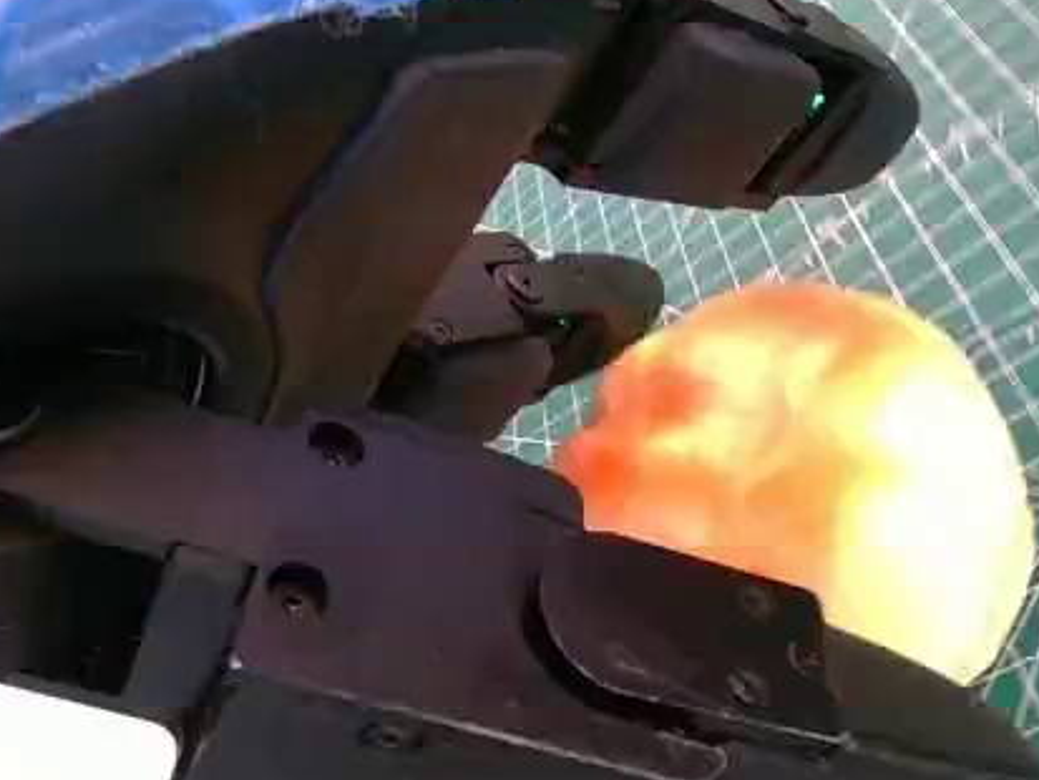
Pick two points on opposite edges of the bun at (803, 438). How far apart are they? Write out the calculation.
Real size: about 6.5 cm
Edges: (616, 359), (1036, 537)
Size in pixels = sqrt((1036 - 616)^2 + (537 - 359)^2) = 456 px
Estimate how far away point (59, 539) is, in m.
0.061
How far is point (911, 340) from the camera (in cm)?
13.1
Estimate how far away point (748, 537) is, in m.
0.124
